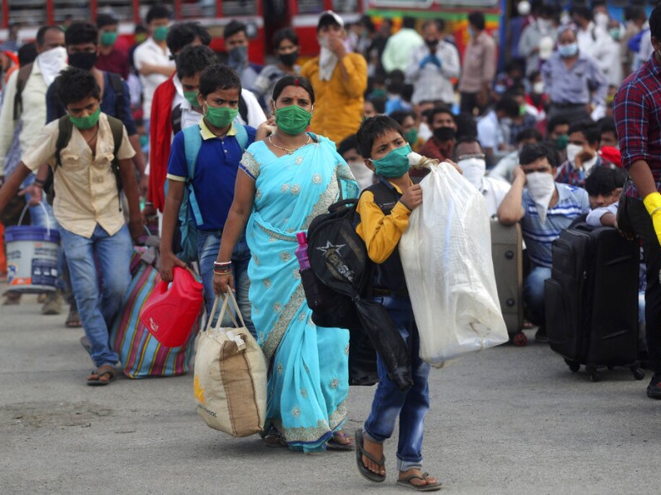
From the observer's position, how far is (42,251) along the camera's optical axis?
49.5ft

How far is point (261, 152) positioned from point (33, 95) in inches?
274

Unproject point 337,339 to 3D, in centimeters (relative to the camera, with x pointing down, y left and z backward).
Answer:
(42, -3, -987)

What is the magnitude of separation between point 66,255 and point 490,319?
18.7 ft

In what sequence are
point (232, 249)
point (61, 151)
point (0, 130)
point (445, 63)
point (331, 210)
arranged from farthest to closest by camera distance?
point (445, 63) > point (0, 130) > point (61, 151) > point (232, 249) > point (331, 210)

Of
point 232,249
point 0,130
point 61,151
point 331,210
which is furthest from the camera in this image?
point 0,130

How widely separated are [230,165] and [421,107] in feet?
51.2

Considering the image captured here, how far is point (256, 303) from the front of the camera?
9984mm

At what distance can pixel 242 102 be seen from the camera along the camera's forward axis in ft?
41.9

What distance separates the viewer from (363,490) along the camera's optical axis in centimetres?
845

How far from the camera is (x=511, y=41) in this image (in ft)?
129

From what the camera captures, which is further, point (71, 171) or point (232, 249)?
point (71, 171)

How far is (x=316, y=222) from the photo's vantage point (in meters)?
8.39

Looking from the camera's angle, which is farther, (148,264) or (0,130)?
(0,130)

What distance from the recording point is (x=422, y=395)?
27.8 feet

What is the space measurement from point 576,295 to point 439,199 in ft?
14.1

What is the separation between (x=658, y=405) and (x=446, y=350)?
11.2ft

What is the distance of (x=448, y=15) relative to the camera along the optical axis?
38.9 metres

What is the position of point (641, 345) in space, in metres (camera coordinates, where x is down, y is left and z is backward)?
(0.56, -1.78, -12.28)

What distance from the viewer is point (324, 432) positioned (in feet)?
31.5

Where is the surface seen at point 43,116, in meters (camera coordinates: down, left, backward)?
(-1.02, 2.23, -16.66)

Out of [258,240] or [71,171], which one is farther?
[71,171]

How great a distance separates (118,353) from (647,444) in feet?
15.7
